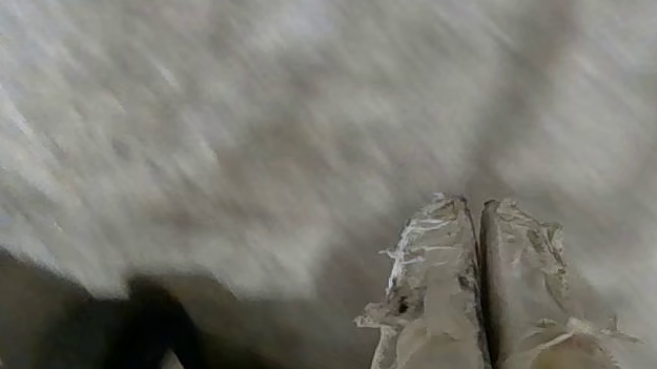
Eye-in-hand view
estimated depth of the surface at <309, 42>: 40.8 cm
the surface at <34, 120> distance from viewpoint: 49.2 cm
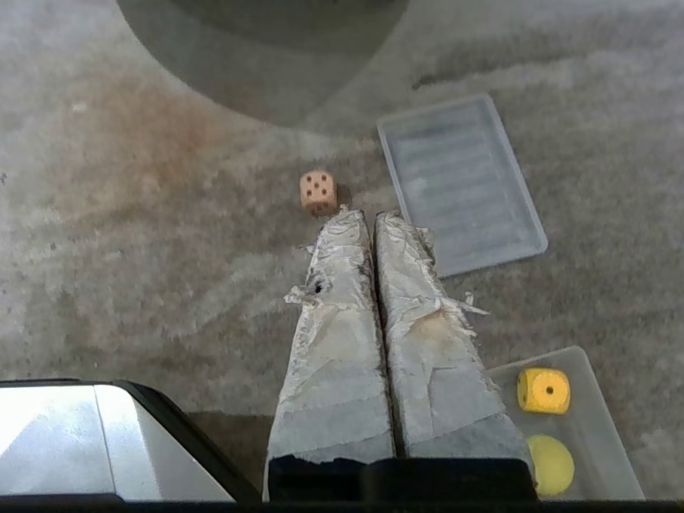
estimated depth of the beige die at <319, 190>: 69.5 cm
the tennis ball at <553, 465> distance from viewpoint: 55.9 cm
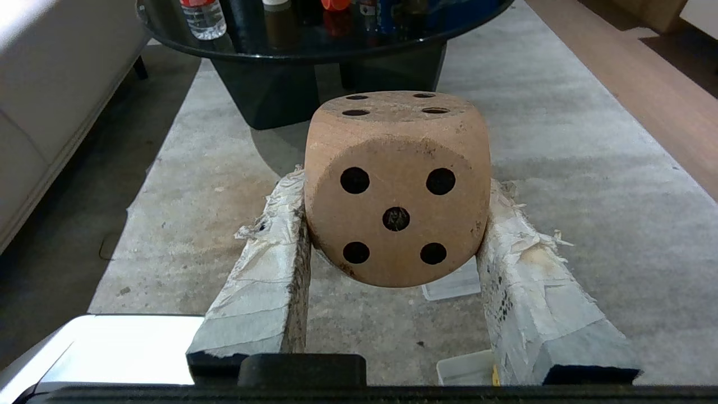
estimated depth of the surface at <189, 105>: 133.0 cm
the round black table at <314, 47> distance from viewpoint: 63.5 cm
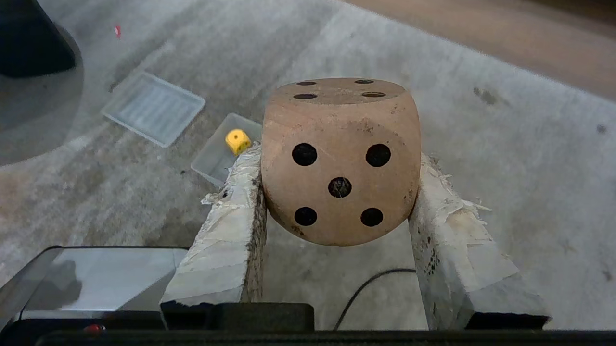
estimated depth of the surface at <551, 59>: 91.3 cm
the surface at <175, 233> distance from viewpoint: 75.1 cm
